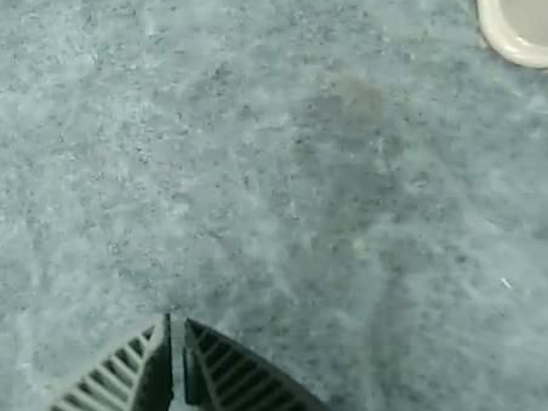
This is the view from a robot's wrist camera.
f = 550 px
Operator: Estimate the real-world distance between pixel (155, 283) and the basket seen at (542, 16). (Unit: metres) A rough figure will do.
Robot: around 0.15 m
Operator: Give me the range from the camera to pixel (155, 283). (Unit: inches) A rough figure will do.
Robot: around 6 in
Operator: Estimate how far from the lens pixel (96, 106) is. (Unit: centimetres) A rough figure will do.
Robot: around 17 cm
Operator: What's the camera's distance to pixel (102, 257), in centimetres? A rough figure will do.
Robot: around 15 cm
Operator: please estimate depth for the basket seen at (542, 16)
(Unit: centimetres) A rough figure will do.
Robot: around 18 cm
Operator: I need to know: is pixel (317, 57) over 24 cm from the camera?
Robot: no
